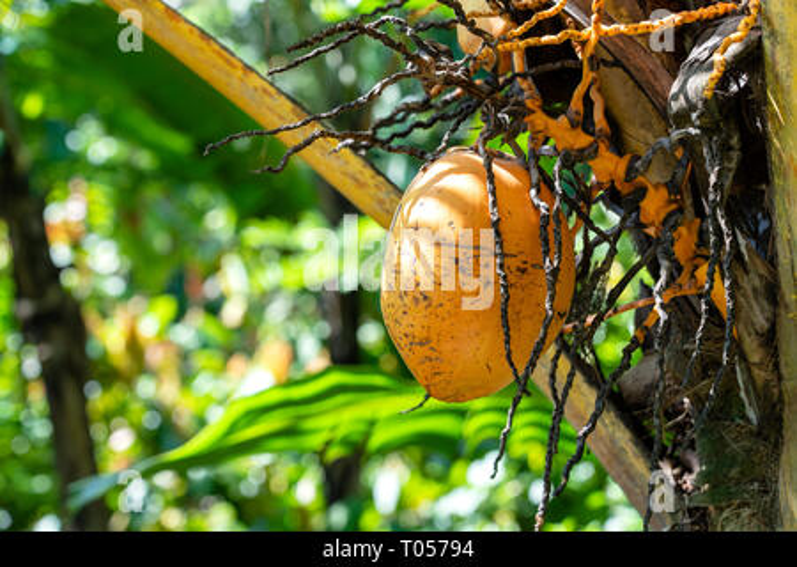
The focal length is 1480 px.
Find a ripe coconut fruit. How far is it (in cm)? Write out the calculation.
Location: (468, 275)
Opposite edges: (459, 401), (477, 155)
Apparent size = √((477 - 459)² + (401 - 155)²) = 247 px
True size ≈ 20.6 cm
Depth = focal length × true size / apparent size = 1480 × 20.6 / 247 = 123.4 cm
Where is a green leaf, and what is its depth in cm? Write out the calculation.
Location: (332, 424)
Opposite edges: (73, 484), (541, 399)
Apparent size = √((541 - 73)² + (484 - 399)²) = 476 px
True size ≈ 65.4 cm
Depth = focal length × true size / apparent size = 1480 × 65.4 / 476 = 203.3 cm
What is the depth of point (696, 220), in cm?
128.9
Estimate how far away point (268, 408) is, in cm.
195.2
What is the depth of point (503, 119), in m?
1.26
